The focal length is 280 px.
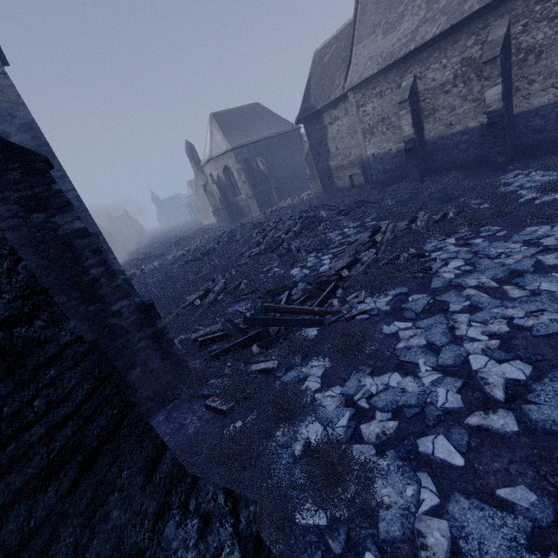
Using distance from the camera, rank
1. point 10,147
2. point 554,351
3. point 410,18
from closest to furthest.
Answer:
point 554,351, point 10,147, point 410,18

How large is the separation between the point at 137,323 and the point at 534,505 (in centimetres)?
601

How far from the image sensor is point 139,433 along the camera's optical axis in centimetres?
117

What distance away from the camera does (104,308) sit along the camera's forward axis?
5.14 m

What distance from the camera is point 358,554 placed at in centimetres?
267

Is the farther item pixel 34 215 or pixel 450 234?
pixel 450 234

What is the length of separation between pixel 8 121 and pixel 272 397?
17752 mm

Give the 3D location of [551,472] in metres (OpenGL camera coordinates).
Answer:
(2.71, -1.92, -2.77)

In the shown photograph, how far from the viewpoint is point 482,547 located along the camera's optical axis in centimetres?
241

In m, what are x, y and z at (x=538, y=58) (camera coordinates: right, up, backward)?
(10.92, 9.27, -11.74)

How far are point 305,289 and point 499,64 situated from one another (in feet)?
44.7

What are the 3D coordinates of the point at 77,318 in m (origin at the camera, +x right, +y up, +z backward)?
(-3.57, -0.70, -4.94)

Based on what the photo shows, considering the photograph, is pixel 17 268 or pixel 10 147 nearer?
pixel 17 268

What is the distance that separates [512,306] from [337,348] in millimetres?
3128

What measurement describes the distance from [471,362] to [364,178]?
68.4 ft

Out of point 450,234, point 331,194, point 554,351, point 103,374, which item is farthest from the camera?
point 331,194

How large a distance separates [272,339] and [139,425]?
16.9ft

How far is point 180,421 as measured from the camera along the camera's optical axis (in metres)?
5.36

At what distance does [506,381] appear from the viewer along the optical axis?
3744 mm

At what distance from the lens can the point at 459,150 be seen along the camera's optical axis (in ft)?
51.1

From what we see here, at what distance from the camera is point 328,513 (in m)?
3.06

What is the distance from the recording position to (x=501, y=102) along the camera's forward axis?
1246 centimetres

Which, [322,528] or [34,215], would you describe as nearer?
[322,528]
